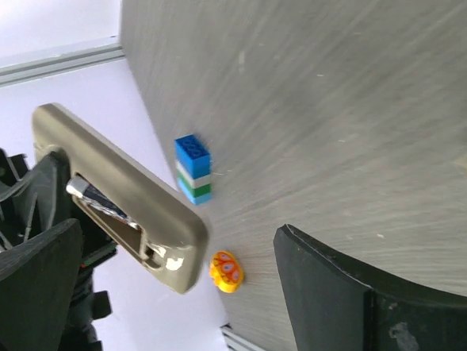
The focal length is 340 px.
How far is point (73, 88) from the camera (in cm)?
82.8
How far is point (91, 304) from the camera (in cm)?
31.3
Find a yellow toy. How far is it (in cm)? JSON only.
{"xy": [226, 271], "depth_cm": 55.6}
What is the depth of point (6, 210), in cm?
23.7
